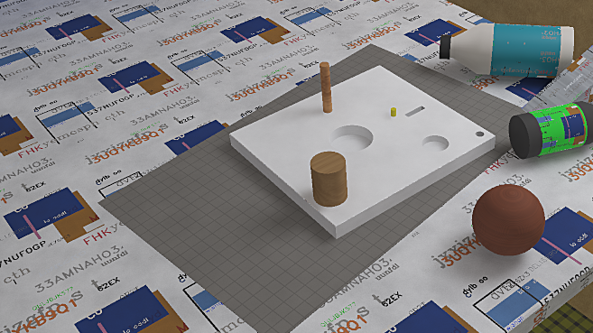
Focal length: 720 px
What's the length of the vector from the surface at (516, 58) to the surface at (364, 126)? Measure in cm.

21

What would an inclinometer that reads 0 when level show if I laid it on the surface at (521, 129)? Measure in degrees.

89

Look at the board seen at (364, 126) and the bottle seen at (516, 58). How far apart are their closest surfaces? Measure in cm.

6

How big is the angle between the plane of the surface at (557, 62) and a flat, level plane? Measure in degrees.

83

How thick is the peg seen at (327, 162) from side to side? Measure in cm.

3

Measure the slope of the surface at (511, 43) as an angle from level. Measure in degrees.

46

